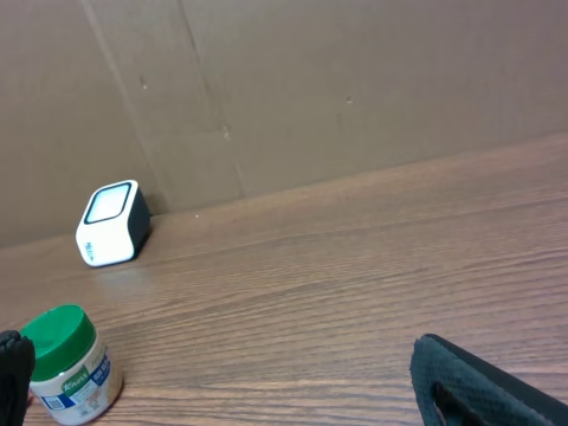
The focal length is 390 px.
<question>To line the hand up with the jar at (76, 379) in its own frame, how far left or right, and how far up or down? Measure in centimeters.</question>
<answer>12 cm to the left; 18 cm down.</answer>
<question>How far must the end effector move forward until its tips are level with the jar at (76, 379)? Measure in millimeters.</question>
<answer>150 mm.</answer>
